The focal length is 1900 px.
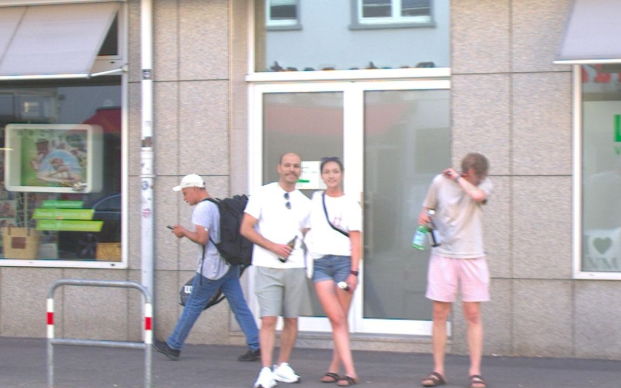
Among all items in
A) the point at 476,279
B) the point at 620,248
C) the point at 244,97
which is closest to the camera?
the point at 476,279

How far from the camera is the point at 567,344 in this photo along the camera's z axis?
15988 millimetres

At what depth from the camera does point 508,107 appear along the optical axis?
16184 mm

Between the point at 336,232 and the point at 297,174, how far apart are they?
1.75 feet

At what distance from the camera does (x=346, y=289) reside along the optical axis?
14.7 meters

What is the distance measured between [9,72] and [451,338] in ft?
18.8

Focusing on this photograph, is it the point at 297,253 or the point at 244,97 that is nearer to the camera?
the point at 297,253

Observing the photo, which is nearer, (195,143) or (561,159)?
(561,159)

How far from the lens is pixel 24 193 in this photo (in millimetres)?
18957

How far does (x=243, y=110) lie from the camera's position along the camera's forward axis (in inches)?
684

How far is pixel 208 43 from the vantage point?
17.5m

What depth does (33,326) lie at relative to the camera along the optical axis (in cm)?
1836

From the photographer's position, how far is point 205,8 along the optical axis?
1750cm

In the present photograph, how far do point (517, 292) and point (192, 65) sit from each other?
3.76 meters

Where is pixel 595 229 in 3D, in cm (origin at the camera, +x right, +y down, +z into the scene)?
(239, 30, 1594)

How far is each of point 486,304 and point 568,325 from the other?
6.45ft

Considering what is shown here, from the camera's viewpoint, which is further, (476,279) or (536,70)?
(536,70)

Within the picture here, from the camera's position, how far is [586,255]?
16.0 m

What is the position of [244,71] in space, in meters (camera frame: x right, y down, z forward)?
(-0.60, -1.10, 17.36)

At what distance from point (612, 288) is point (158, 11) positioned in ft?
16.3

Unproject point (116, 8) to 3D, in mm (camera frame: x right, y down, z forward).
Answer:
(-1818, -1727, 17842)

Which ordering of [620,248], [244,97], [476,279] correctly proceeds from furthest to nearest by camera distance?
[244,97] > [620,248] > [476,279]

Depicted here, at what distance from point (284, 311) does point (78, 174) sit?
486cm
